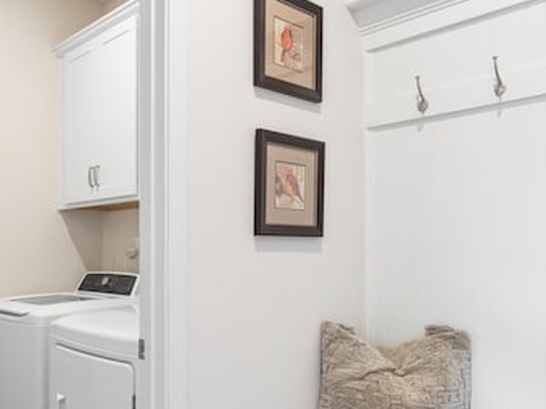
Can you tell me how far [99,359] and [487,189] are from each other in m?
1.36

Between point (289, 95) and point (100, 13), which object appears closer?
point (289, 95)

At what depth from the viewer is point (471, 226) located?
1.83 m

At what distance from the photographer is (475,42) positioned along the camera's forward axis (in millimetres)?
1855

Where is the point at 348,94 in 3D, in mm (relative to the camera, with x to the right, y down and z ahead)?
(257, -386, 2010)

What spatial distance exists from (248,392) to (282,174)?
2.16ft

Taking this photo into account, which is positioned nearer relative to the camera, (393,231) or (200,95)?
(200,95)

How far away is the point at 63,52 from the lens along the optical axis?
118 inches

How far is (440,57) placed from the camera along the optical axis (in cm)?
193

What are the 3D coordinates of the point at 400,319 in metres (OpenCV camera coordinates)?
(0.44, 0.41, 1.96)

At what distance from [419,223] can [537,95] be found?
507mm

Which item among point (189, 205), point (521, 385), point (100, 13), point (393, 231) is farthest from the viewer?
point (100, 13)

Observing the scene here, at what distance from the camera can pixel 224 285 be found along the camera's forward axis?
4.90 ft

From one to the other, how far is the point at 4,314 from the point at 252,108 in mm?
1586

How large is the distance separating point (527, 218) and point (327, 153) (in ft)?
2.04

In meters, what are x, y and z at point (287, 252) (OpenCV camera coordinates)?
(0.04, 0.15, 1.70)

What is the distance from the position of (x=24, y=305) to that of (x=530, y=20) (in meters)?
2.21

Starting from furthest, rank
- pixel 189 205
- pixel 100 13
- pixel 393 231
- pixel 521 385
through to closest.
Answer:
pixel 100 13
pixel 393 231
pixel 521 385
pixel 189 205

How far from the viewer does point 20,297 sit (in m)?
2.70

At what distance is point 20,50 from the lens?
2.92 metres

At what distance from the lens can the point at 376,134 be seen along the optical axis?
207 cm

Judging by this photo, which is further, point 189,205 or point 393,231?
point 393,231

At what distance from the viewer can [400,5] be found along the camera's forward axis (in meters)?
1.99
